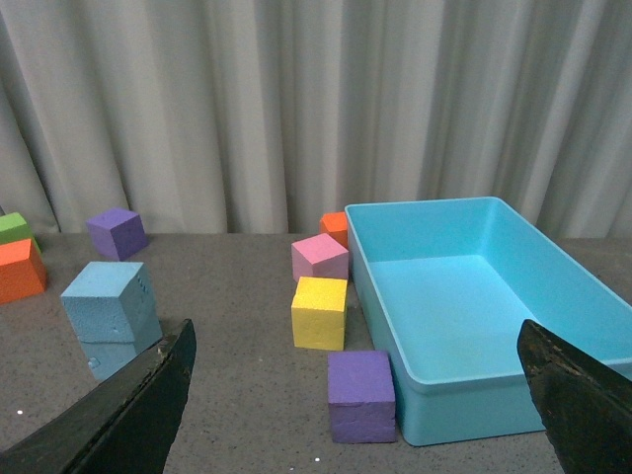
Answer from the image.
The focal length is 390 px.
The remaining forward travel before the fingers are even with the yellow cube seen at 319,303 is 26.9 centimeters.
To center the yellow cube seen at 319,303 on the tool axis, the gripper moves 0.6 centimeters left and 20.9 centimeters down.
